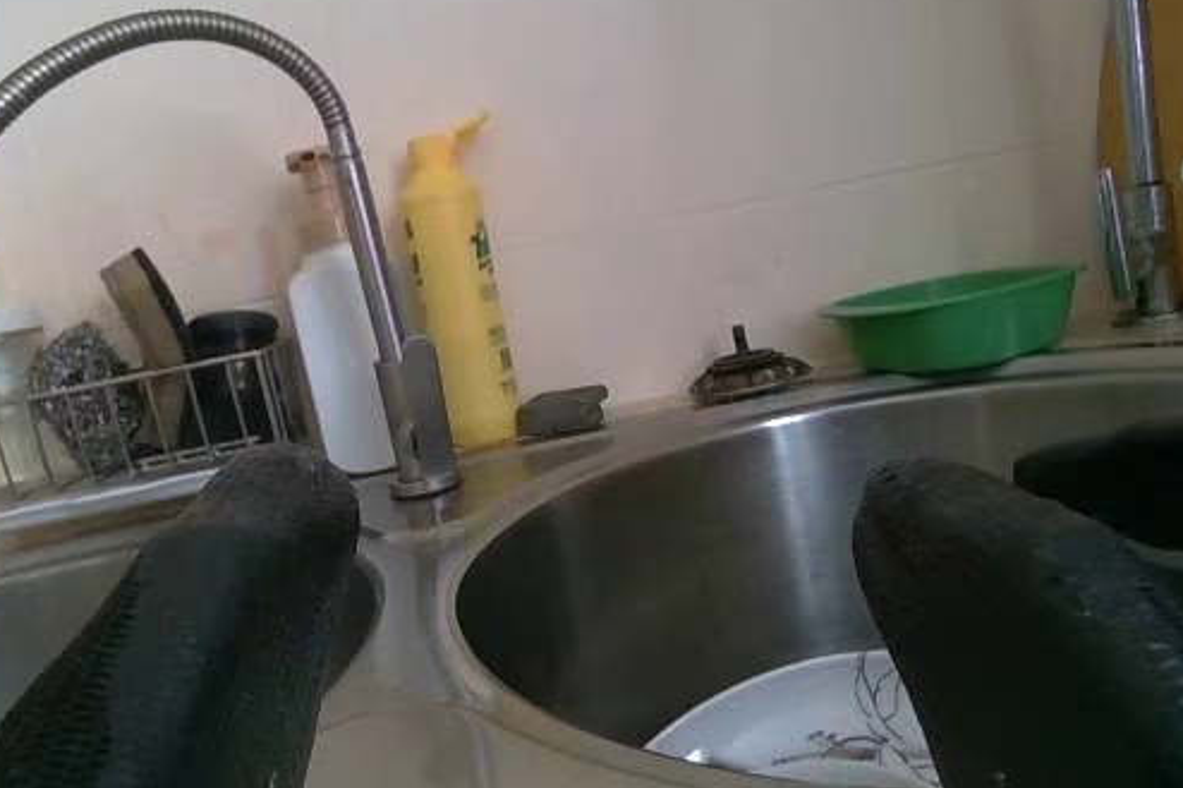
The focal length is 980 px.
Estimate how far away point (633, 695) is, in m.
0.465
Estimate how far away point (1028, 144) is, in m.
0.656
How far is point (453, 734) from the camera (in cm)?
25.9
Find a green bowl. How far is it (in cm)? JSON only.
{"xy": [997, 314], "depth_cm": 53.4}
